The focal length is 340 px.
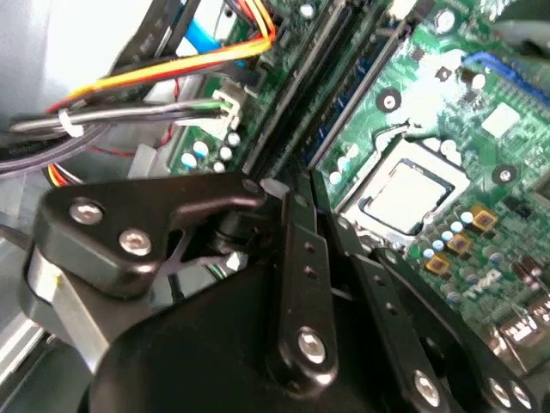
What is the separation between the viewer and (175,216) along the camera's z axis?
0.089 metres

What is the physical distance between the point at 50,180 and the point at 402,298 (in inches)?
6.45

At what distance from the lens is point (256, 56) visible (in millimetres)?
145

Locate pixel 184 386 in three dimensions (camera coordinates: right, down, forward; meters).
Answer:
(-0.015, 0.030, 0.055)

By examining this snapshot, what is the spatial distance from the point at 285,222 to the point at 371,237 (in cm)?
10.5

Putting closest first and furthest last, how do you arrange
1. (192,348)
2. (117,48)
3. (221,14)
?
(192,348) < (221,14) < (117,48)

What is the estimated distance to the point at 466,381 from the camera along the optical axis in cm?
8.4

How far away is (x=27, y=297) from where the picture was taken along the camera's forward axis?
80mm

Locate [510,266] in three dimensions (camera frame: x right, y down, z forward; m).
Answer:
(0.144, 0.038, 0.204)

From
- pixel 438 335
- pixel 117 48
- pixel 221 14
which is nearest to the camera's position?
pixel 438 335

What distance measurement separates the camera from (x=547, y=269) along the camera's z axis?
0.201 metres

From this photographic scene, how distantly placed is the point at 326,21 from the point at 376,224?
0.108m

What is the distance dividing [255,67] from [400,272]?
9.8 cm

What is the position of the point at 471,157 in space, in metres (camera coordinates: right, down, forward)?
(0.101, -0.023, 0.173)

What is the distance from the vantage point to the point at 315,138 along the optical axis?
0.170 m

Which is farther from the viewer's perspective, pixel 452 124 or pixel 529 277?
pixel 529 277

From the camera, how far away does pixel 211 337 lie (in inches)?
2.56

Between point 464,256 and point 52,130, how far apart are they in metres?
0.219

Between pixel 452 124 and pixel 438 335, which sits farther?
pixel 452 124

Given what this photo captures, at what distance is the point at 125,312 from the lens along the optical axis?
2.78 inches

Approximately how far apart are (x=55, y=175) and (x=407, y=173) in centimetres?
17.6

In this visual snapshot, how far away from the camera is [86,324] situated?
0.222 feet
